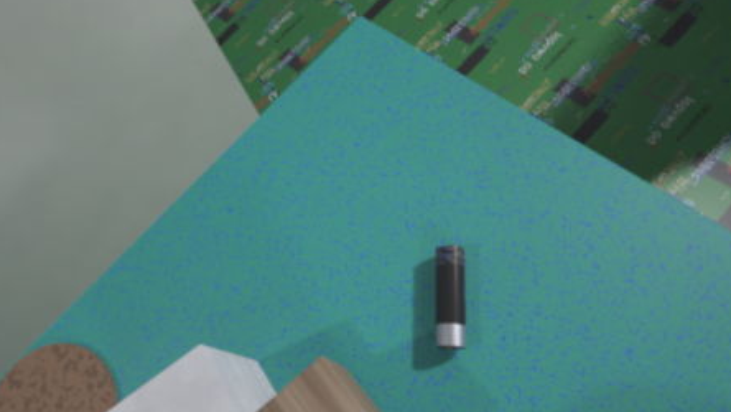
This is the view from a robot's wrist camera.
Q1. I wonder if the surface at x=588, y=23 is further away from the camera than the battery at x=450, y=299. Yes or no?
A1. yes

Q2. closer to camera: the surface at x=290, y=126 or the surface at x=616, y=15?
A2. the surface at x=290, y=126

Q3. Could you estimate how far the surface at x=50, y=379 is from the camera? Round it. Don't use digits.
A3. twenty-six centimetres

Q4. For this image, is the camera closer to the surface at x=321, y=285 or not, when compared with the surface at x=287, y=411? Yes or no?
A4. no

Q5. depth from camera for the surface at x=229, y=322
Round it. Don't use digits.
A5. twenty-six centimetres

Q6. Please compute the straight-line distance between the surface at x=229, y=322 and the battery at x=450, y=299. Round it. Don't use digits.
A6. twelve centimetres

